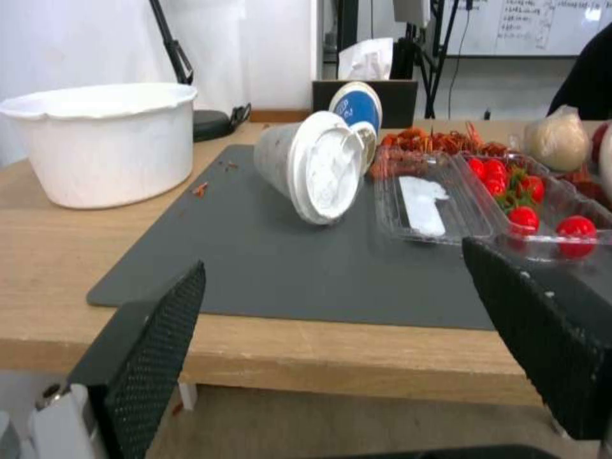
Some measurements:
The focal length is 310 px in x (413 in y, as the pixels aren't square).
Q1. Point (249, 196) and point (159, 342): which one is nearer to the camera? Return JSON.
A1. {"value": "point (159, 342)"}

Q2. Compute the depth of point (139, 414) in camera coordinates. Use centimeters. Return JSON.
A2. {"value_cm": 7.5}

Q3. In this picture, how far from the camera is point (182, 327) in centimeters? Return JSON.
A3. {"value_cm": 9.7}

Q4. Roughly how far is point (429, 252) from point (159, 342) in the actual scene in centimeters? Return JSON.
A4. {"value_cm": 26.6}

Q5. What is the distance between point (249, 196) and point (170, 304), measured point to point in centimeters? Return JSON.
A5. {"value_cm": 32.8}

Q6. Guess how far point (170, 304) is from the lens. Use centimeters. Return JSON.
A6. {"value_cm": 9.0}

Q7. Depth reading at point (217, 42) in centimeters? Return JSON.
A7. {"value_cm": 76.6}

